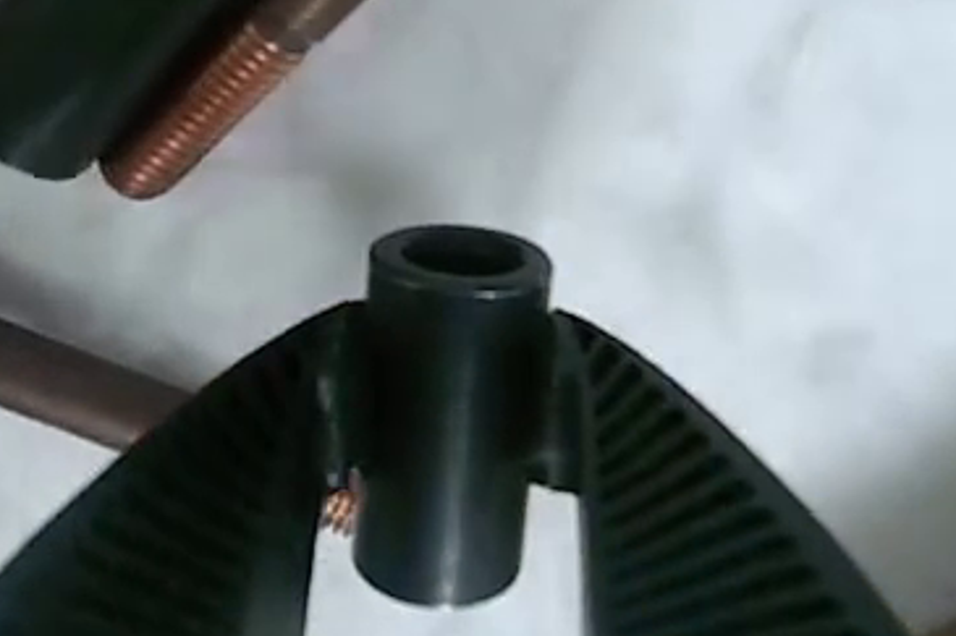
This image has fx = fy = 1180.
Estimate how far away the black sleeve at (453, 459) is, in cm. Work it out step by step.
Actual size ~ 4.0 cm
Edge pixels: (453, 226), (453, 605)
Apparent size = 605 - 226 = 379 px
Depth = focal length * actual size / apparent size = 1180 * 4.0 / 379 = 12.5 cm
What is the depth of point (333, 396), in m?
0.12
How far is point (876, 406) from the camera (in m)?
0.15
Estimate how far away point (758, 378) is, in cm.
15.2
